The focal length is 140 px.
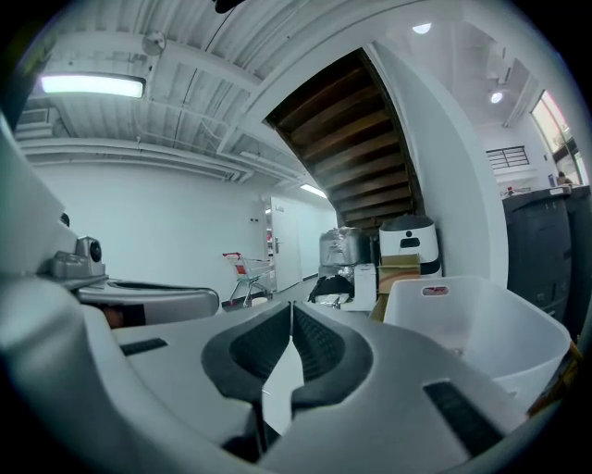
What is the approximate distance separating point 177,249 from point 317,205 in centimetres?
385.4

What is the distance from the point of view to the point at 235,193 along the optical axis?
244.9cm

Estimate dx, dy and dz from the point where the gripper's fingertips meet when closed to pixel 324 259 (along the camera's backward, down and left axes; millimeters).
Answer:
(-1526, 266, -368)

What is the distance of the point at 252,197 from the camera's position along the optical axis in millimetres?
2726

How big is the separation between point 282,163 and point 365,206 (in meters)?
1.733

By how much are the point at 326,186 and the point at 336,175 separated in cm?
21.7

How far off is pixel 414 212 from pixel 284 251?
8.251ft

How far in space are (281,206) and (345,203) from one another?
55.58 inches

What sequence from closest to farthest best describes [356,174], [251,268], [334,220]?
1. [356,174]
2. [251,268]
3. [334,220]

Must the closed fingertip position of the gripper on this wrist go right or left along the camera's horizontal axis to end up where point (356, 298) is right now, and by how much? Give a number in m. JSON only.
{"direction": "right", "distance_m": 0.500}

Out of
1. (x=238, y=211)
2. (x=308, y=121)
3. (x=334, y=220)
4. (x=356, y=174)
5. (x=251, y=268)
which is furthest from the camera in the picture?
(x=334, y=220)

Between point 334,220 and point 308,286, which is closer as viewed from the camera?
point 308,286

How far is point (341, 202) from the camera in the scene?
2.329 metres

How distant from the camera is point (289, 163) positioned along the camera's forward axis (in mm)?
2572

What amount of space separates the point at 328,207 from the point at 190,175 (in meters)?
4.247

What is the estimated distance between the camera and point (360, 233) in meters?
1.540

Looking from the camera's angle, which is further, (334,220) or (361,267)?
(334,220)

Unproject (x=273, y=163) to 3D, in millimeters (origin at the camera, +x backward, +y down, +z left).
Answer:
(-2149, -1150, 341)

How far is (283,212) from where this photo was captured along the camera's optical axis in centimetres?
313.6

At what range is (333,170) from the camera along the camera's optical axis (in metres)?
1.854

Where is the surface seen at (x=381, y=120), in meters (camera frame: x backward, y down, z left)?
(-1.053, -1.146, -0.893)

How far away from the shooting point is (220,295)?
2.003m

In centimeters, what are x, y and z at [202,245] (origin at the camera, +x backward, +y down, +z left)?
(-192.5, 19.7, 141.9)

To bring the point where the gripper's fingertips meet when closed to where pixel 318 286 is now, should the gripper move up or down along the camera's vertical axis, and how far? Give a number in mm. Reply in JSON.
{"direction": "down", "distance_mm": 439}

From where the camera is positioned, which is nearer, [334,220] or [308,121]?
[308,121]

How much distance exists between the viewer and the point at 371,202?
1995 millimetres

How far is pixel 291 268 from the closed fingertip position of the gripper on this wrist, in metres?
3.127
